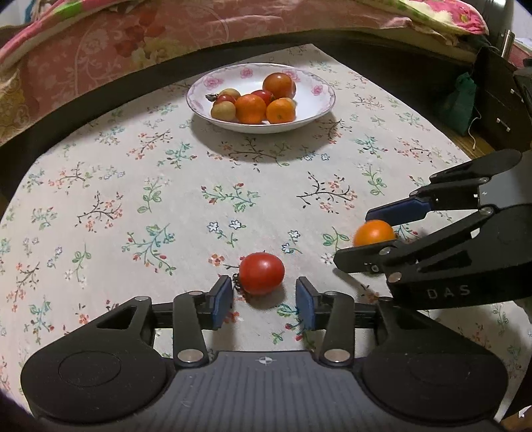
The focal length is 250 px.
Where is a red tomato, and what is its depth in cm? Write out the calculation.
Pixel: (262, 273)
Opposite edges: (238, 274), (284, 274)
Apparent size = 284 − 238 = 46 px
True size ≈ 2.9 cm
Distance = focal length × true size ÷ apparent size = 250 × 2.9 ÷ 46 = 15.8 cm
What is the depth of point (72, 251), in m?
0.17
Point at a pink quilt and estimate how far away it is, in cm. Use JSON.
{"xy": [133, 37], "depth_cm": 24.2}
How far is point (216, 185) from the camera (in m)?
0.23
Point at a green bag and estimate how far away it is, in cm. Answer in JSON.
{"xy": [461, 103], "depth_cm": 77.0}
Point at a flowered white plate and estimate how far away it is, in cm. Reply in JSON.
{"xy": [319, 100], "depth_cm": 28.5}
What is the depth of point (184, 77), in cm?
33.0
